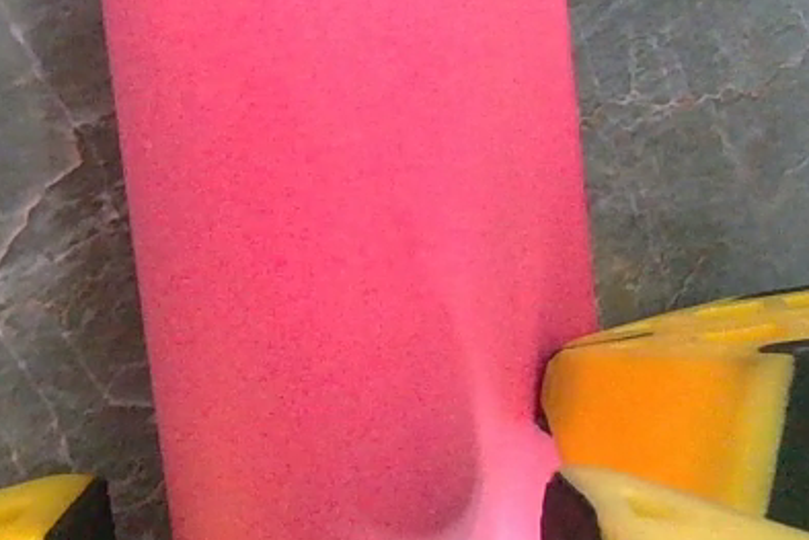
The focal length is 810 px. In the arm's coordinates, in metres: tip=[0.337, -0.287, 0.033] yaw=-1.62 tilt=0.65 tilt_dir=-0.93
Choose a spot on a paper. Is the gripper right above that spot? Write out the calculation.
Paper: at (337, 128)
Spot straight below the gripper: (308, 504)
Offset right in the image: about 0.003 m
Offset up in the image: about 0.044 m
Image right, in the arm's axes = (cos(yaw), sin(yaw)) = (cos(-1.62), sin(-1.62)) = (-0.049, -0.999)
Image up, in the arm's axes = (-sin(yaw), cos(yaw)) = (0.999, -0.049)
Move = offset right * image right + offset up * image up = 0.003 * (-0.049, -0.999) + 0.044 * (0.999, -0.049) = (0.044, -0.005) m
Target = tip + move = (0.337, -0.287) + (0.044, -0.005) = (0.381, -0.292) m
Length of the move = sqrt(0.044^2 + (-0.005)^2) = 0.044 m
Lined up (within 0.02 m)? 0.044 >= 0.02, so no
